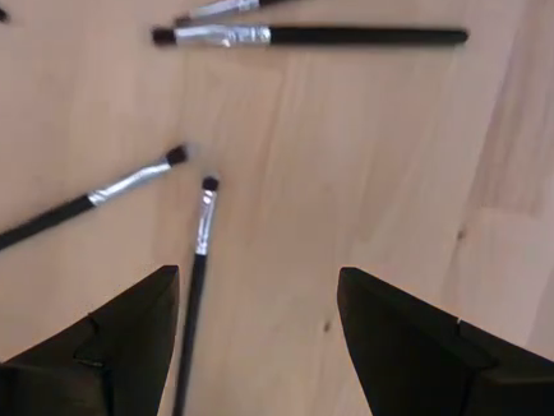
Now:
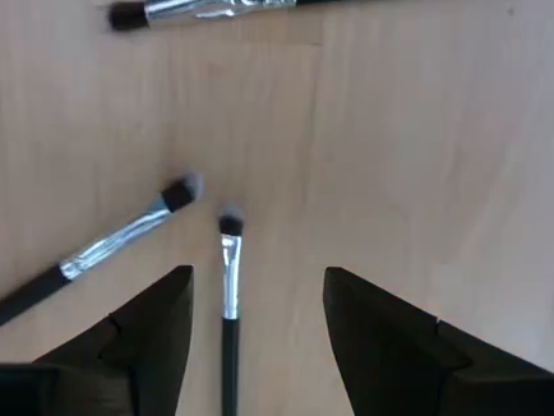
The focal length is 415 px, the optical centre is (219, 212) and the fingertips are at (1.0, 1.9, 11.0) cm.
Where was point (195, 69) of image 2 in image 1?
[202, 77]
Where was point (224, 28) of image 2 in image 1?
[223, 54]
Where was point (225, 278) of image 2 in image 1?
[201, 221]
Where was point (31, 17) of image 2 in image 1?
[104, 29]
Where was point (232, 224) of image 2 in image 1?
[211, 182]
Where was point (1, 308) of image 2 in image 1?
[41, 220]
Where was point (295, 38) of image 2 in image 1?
[268, 68]
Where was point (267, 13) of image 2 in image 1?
[252, 48]
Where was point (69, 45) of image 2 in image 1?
[124, 50]
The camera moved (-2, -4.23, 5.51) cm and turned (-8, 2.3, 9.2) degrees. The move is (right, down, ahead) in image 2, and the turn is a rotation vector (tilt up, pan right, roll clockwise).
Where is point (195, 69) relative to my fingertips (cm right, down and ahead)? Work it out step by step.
Match in image 1: (202, 77)
Lens distortion: small
Without the rotation = (202, 77) rotated by (8, -2.3, -9.2) degrees = (156, 15)
Shift in y = 15 - 69 = -54 px
Pixels from centre = 15 - 212 = -197 px
Depth = (focal length · move down - pixels from centre · move ahead) / shift = (415 · (-4.23) - (-197) · 5.51) / (-54) = (-1755.45 - (-1085.47)) / (-54) = -669.98 / (-54) = 12.4 cm
Right of the camera = (x - centre x) · depth / focal length = (195 - 219) · 12.4 / 415 = -0.7 cm
Down from the camera = (y - centre y) · depth / focal length = (69 - 212) · 12.4 / 415 = -4.3 cm
Offset = (right, down, depth) - fingertips = (-0.7, -4.3, 12.4) - (1.0, 1.9, 11.0) = (-1.7, -6.2, 1.4) cm
If I closed now, would that point be between the fingertips? no
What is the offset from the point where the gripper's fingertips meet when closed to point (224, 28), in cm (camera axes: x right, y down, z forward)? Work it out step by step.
Match in image 1: (223, 54)
Lens distortion: small
Without the rotation = (223, 54) rotated by (8, -2.3, -9.2) degrees = (174, -14)
Shift in x = 174 - 224 = -50 px
Pixels from centre = 174 - 219 = -45 px
Depth = (focal length · move right - pixels from centre · move ahead) / shift = (415 · (-2) - (-45) · 5.51) / (-50) = (-830 - (-247.95)) / (-50) = -582.05 / (-50) = 11.6 cm
Right of the camera = (x - centre x) · depth / focal length = (224 - 219) · 11.6 / 415 = 0.1 cm
Down from the camera = (y - centre y) · depth / focal length = (28 - 212) · 11.6 / 415 = -5.1 cm
Offset = (right, down, depth) - fingertips = (0.1, -5.1, 11.6) - (1.0, 1.9, 11.0) = (-0.9, -7.0, 0.6) cm
If I closed now, would that point be between the fingertips? no
